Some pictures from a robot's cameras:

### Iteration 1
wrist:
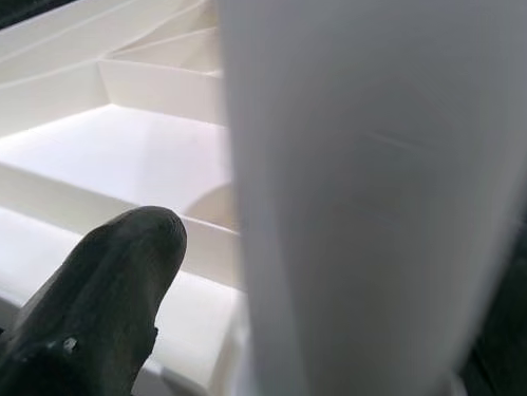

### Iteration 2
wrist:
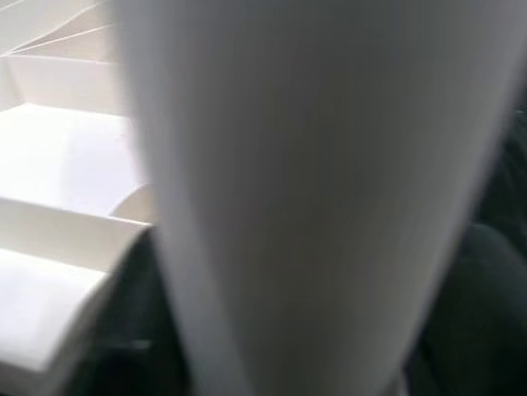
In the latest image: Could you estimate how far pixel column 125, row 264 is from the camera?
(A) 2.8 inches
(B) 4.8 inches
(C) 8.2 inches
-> A
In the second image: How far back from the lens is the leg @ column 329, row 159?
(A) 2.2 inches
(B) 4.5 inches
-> A
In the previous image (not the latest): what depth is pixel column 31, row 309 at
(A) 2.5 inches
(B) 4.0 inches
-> A
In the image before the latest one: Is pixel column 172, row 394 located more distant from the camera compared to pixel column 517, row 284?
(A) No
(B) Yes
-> B
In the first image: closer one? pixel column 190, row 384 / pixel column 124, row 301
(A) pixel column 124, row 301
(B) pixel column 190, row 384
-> A
